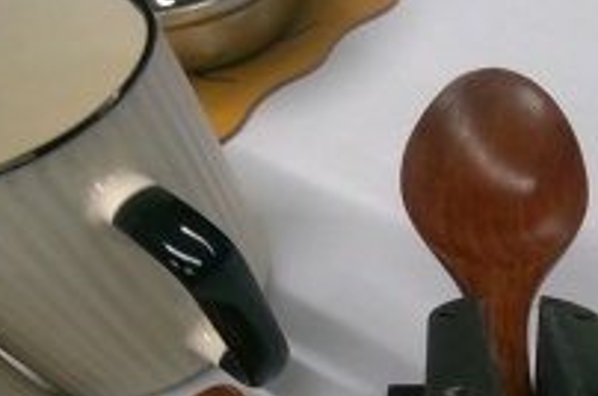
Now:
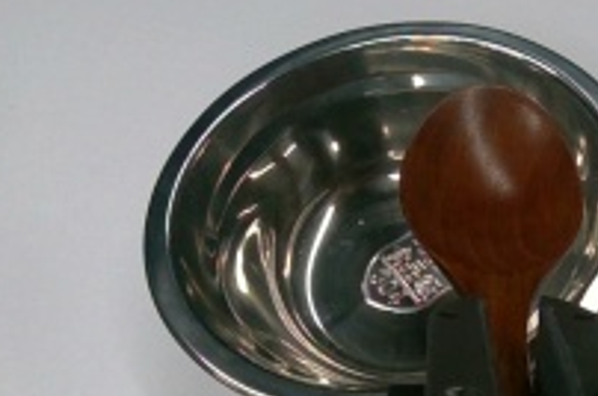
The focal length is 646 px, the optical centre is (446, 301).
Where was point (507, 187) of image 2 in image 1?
moved
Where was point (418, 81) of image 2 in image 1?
out of view
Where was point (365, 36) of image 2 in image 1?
out of view
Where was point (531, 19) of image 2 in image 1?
out of view
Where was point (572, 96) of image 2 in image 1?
out of view
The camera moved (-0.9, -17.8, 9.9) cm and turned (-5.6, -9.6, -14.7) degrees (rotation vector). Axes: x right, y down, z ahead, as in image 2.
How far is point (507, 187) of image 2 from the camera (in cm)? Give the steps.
Match in image 1: it moved, so can't triangulate
Depth ≈ 14.9 cm
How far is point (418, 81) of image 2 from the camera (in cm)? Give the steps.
Match in image 1: out of view, so can't triangulate
Depth ≈ 21.2 cm
